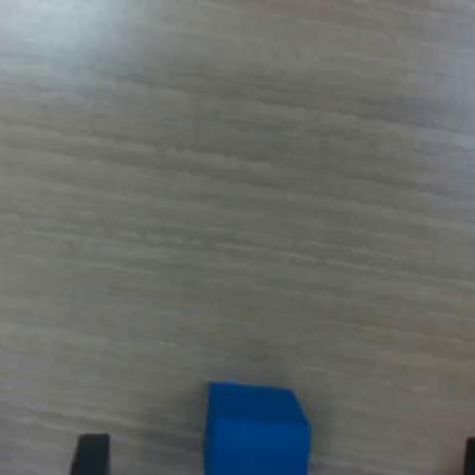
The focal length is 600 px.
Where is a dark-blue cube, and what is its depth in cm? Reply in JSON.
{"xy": [256, 429], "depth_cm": 16.0}
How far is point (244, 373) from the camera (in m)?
0.186
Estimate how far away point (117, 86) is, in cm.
17.5
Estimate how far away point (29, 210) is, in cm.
18.1
